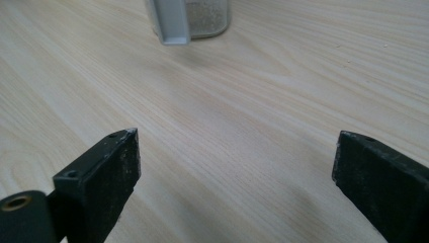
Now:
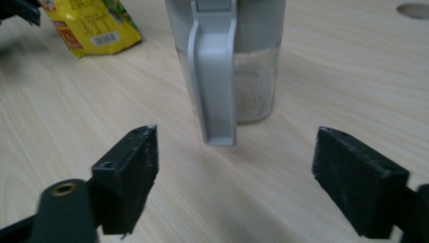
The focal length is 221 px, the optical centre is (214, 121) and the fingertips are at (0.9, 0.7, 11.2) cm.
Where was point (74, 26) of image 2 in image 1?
out of view
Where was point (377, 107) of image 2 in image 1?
[322, 22]
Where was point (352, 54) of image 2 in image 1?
out of view
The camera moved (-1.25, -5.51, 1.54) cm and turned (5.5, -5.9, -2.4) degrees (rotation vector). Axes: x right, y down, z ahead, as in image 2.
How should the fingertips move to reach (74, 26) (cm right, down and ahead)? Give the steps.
In image 1: out of view, so can't triangulate
Estimated depth ≈ 25.2 cm
Right of the camera ≈ -16.2 cm
Down from the camera ≈ -10.9 cm
Offset = (right, down, depth) - fingertips = (-16.2, -10.9, 25.2) - (0.9, 0.7, 11.2) = (-17.1, -11.6, 14.0) cm
Between the fingers? no
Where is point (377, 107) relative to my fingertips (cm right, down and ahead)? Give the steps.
In image 1: (322, 22)
Lens distortion: small
Corrected for the turn = (322, 22) rotated by (-5.5, 5.9, 2.4) degrees = (351, 47)
Disparity in y = 47 - 107 = -60 px
Pixels from centre = 47 - 121 = -74 px
Depth = (focal length · move down - pixels from centre · move ahead) / disparity = (221 · (-5.51) - (-74) · 1.54) / (-60) = (-1217.71 - (-113.96)) / (-60) = -1103.75 / (-60) = 18.4 cm
Right of the camera ≈ 13.8 cm
Down from the camera ≈ -1.1 cm
Offset = (right, down, depth) - fingertips = (13.8, -1.1, 18.4) - (0.9, 0.7, 11.2) = (12.9, -1.8, 7.2) cm
Between the fingers? no
